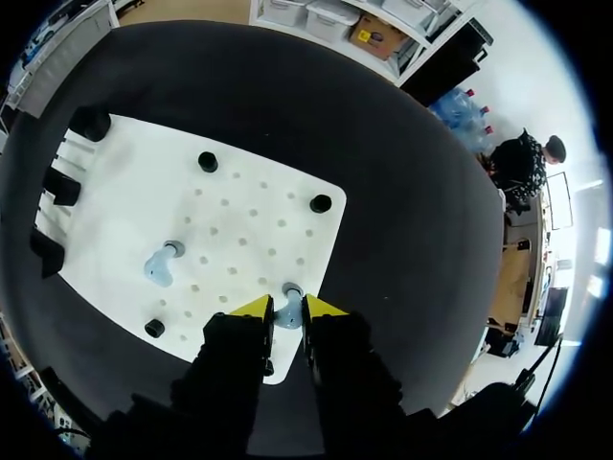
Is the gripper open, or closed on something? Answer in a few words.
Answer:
Closed on a light blue piece
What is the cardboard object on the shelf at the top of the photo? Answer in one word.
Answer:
Box
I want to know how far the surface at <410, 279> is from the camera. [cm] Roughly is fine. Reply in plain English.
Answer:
16 cm or so.
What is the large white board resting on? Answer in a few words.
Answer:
A dark tabletop
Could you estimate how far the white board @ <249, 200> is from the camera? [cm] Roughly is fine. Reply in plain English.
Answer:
It's roughly 13 cm from the lens.
